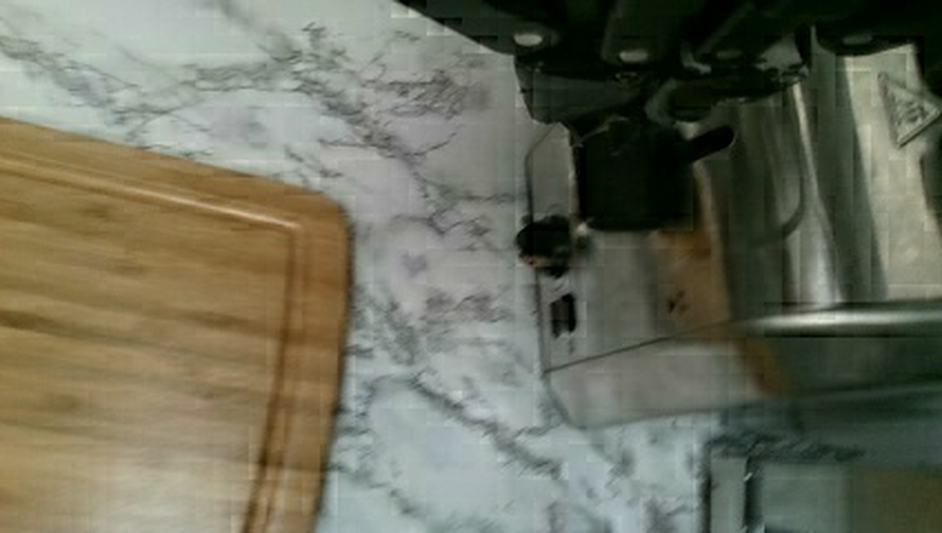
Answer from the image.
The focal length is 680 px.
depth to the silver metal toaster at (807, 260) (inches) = 7.4
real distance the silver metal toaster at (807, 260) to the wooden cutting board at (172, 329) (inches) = 9.7
